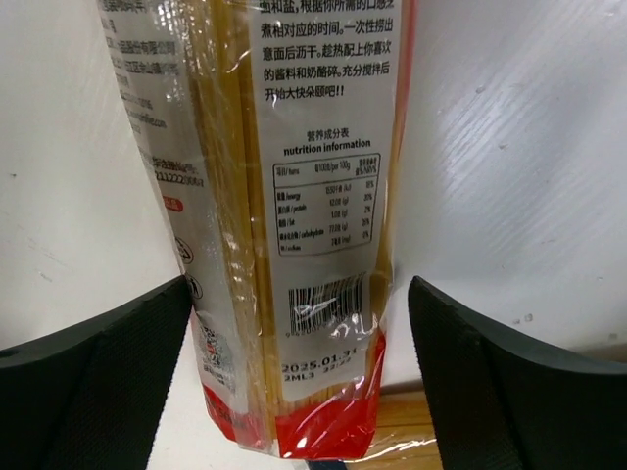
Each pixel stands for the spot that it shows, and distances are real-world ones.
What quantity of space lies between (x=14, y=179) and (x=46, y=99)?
0.039 metres

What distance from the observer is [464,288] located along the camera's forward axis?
0.511ft

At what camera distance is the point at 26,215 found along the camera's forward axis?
153 mm

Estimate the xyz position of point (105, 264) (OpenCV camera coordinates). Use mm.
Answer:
(-90, 11, 165)

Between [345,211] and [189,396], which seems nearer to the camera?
[345,211]

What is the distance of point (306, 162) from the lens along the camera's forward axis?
97 millimetres

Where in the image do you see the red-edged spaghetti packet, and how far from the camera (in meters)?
[324,147], 0.096 meters

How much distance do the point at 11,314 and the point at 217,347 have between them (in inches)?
4.91

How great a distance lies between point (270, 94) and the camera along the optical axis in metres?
0.087

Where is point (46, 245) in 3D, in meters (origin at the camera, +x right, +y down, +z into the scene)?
(-0.113, 0.003, 0.161)

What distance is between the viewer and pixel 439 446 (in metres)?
0.110

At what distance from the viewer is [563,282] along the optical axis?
5.91 inches

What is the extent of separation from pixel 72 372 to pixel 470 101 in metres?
0.125

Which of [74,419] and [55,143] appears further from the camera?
[55,143]

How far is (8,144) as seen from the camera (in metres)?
0.137

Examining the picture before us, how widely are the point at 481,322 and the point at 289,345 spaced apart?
0.062 m

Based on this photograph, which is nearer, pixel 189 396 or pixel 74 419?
pixel 74 419

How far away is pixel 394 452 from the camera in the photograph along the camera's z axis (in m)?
0.193
